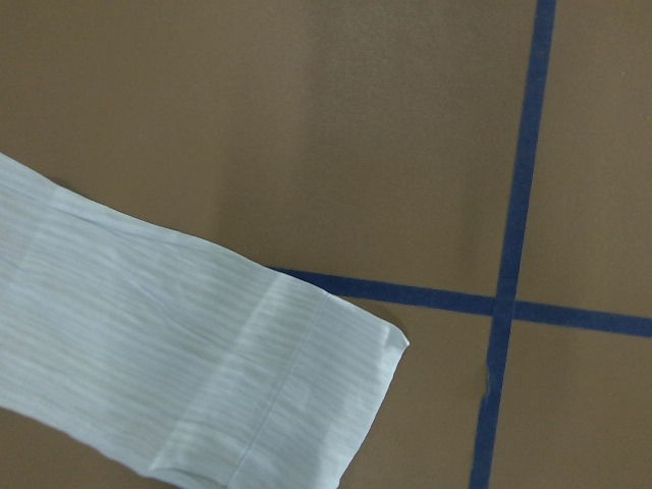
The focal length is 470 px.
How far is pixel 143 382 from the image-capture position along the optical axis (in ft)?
0.806

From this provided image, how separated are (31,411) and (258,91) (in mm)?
207

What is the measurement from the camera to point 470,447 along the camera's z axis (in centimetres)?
24.1

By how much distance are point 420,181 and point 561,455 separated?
0.517ft

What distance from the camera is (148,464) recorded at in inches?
9.63

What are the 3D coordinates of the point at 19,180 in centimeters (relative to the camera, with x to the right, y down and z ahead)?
(-16.3, -3.3, 24.9)

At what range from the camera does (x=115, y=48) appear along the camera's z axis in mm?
249

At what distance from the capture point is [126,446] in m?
0.245

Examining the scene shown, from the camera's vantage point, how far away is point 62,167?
0.249m

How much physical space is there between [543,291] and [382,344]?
0.087 metres

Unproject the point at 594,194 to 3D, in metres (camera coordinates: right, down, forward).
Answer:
(0.136, -0.025, 0.240)

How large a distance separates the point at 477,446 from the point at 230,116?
21.3 cm

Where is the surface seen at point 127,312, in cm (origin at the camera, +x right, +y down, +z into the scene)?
(-10.4, 3.6, 24.6)

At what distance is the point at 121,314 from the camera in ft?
0.808

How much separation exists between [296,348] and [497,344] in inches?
4.05

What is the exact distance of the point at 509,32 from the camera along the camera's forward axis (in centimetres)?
24.2

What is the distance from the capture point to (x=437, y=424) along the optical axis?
242 mm

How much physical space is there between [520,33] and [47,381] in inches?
12.02
